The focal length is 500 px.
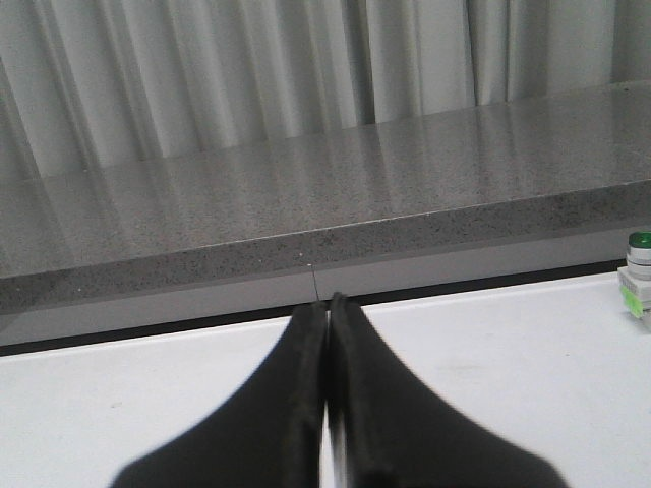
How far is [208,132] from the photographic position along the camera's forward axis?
114.9 cm

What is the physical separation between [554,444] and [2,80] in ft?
4.047

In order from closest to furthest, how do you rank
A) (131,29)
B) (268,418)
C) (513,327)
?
(268,418)
(513,327)
(131,29)

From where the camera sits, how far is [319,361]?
0.097m

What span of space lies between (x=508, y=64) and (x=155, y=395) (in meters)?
0.954

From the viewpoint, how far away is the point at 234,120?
1.117 metres

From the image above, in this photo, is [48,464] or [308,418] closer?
[308,418]

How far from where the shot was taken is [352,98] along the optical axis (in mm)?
1096

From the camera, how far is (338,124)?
44.98 inches

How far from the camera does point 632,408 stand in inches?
13.67

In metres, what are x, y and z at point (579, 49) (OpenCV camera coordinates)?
(0.543, -0.370, 1.081)

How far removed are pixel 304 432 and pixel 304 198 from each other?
564 millimetres

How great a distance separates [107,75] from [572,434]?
1101mm

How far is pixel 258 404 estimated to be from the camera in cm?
7.6

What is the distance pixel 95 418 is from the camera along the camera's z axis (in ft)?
1.451

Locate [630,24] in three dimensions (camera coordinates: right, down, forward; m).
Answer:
(0.663, -0.429, 1.096)

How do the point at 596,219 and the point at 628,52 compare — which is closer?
the point at 596,219

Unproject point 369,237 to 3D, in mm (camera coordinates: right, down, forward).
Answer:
(45, 17, 516)

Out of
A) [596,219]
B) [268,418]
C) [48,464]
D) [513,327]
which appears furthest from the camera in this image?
[596,219]

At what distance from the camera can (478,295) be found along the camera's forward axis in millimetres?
528

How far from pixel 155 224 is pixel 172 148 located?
1.776ft

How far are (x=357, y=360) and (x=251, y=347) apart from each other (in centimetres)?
43.9
